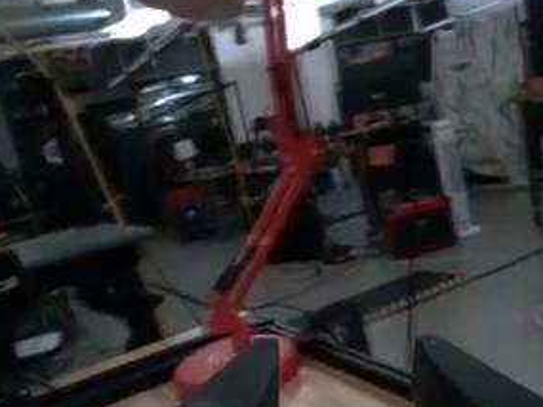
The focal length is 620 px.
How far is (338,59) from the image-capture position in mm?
5023

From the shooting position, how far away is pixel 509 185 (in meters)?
5.412

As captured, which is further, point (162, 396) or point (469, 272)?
point (469, 272)

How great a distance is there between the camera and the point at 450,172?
4.576 metres

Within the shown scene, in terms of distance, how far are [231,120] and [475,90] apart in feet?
6.882

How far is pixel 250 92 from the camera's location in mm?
5296

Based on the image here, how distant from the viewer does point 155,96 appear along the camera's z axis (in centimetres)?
524.7

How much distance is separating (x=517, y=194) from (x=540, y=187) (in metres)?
0.656

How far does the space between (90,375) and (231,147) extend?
179.76 inches

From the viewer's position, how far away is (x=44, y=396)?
2.455 feet

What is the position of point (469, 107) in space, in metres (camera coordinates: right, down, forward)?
(1.712, -0.822, 5.386)

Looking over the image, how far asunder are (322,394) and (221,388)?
1.866 ft

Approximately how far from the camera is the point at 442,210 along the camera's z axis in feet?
14.152

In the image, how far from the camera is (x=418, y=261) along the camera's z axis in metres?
4.089

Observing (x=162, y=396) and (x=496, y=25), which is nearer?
(x=162, y=396)

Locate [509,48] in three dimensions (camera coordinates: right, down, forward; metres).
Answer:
(2.004, -1.297, 5.269)

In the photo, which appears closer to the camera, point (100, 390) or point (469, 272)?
point (100, 390)

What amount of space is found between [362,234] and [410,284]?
4.168 feet

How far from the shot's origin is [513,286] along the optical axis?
315.1 cm

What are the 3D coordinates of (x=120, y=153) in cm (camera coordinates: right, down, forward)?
(-123.3, -40.5, 519.7)

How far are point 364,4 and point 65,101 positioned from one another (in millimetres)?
4264

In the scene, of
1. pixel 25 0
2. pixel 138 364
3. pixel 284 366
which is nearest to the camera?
pixel 284 366

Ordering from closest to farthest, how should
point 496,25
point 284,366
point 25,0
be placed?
point 284,366
point 25,0
point 496,25
